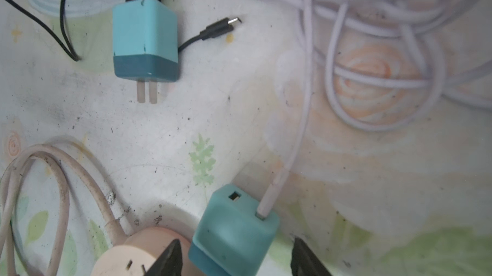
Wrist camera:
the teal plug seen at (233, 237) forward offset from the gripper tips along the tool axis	0.6 cm
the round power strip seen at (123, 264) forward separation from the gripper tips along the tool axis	1.4 cm
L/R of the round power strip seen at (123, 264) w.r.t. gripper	left
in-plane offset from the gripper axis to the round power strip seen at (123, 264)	left 7.9 cm / down 3.9 cm
